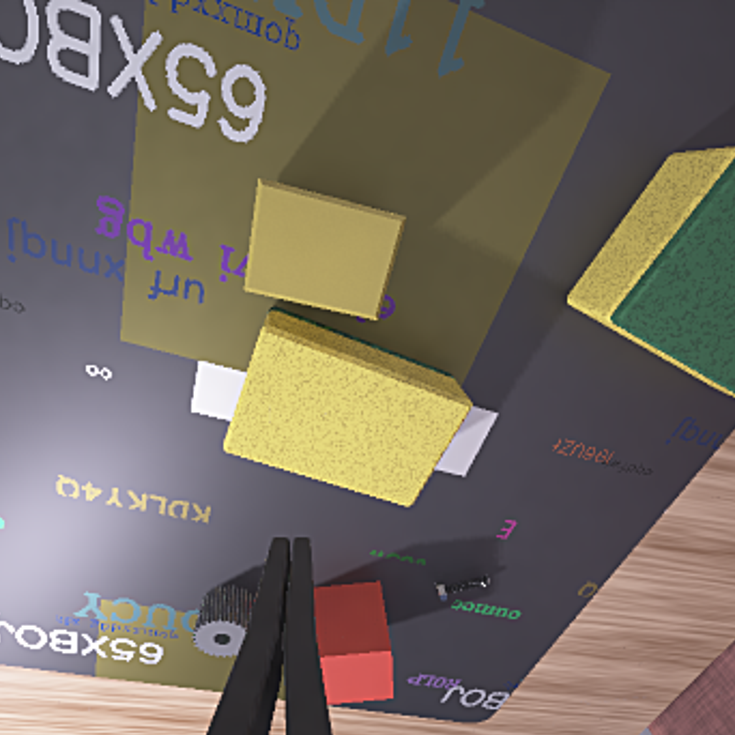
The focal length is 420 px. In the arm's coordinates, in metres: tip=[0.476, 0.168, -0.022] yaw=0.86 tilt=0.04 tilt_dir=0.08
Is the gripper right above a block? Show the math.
Block: at (321, 250)
Where the gripper would land: (302, 415)
Offset right in the picture ≈ 0.008 m
Offset up in the picture ≈ 0.065 m
Picture right, in the arm's axes = (cos(yaw), sin(yaw)) = (cos(0.86), sin(0.86)) = (0.652, 0.758)
Picture up, in the arm's axes = (-sin(yaw), cos(yaw)) = (-0.758, 0.652)
Move = offset right × picture right + offset up × picture up = 0.008 × (0.652, 0.758) + 0.065 × (-0.758, 0.652) = (-0.044, 0.048) m
Goal = tip + move = (0.476, 0.168) + (-0.044, 0.048) = (0.432, 0.216) m
Distance to move = √((-0.044)² + 0.048²) = 0.065 m
Lined up (within 0.02 m)? 0.065 ≥ 0.02, so no
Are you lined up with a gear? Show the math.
Gear: at (222, 617)
Where the gripper would land: (302, 415)
Offset right in the picture ≈ -0.049 m
Offset up in the picture ≈ -0.135 m
Picture right, in the arm's axes = (cos(yaw), sin(yaw)) = (cos(0.86), sin(0.86)) = (0.652, 0.758)
Picture up, in the arm's axes = (-sin(yaw), cos(yaw)) = (-0.758, 0.652)
Move = offset right × picture right + offset up × picture up = -0.049 × (0.652, 0.758) + (-0.135) × (-0.758, 0.652) = (0.070, -0.125) m
Goal = tip + move = (0.476, 0.168) + (0.070, -0.125) = (0.546, 0.043) m
Distance to move = √(0.070² + (-0.125)²) = 0.143 m
Lined up (within 0.02 m)? 0.143 ≥ 0.02, so no
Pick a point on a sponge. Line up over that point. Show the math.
Sponge: at (344, 409)
Where the gripper would land: (302, 415)
Offset right in the picture ≈ 0.017 m
Offset up in the picture ≈ 0.003 m
Picture right, in the arm's axes = (cos(yaw), sin(yaw)) = (cos(0.86), sin(0.86)) = (0.652, 0.758)
Picture up, in the arm's axes = (-sin(yaw), cos(yaw)) = (-0.758, 0.652)
Move = offset right × picture right + offset up × picture up = 0.017 × (0.652, 0.758) + 0.003 × (-0.758, 0.652) = (0.009, 0.015) m
Goal = tip + move = (0.476, 0.168) + (0.009, 0.015) = (0.485, 0.183) m
Distance to move = √(0.009² + 0.015²) = 0.017 m
Lined up to begin with (within 0.02 m)? 0.017 < 0.02, so yes
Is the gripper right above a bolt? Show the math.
Bolt: at (460, 585)
Where the gripper would land: (302, 415)
Offset right in the picture ≈ 0.093 m
Offset up in the picture ≈ -0.132 m
Picture right, in the arm's axes = (cos(yaw), sin(yaw)) = (cos(0.86), sin(0.86)) = (0.652, 0.758)
Picture up, in the arm's axes = (-sin(yaw), cos(yaw)) = (-0.758, 0.652)
Move = offset right × picture right + offset up × picture up = 0.093 × (0.652, 0.758) + (-0.132) × (-0.758, 0.652) = (0.161, -0.016) m
Goal = tip + move = (0.476, 0.168) + (0.161, -0.016) = (0.637, 0.152) m
Distance to move = √(0.161² + (-0.016)²) = 0.162 m
Lined up (within 0.02 m)? 0.162 ≥ 0.02, so no
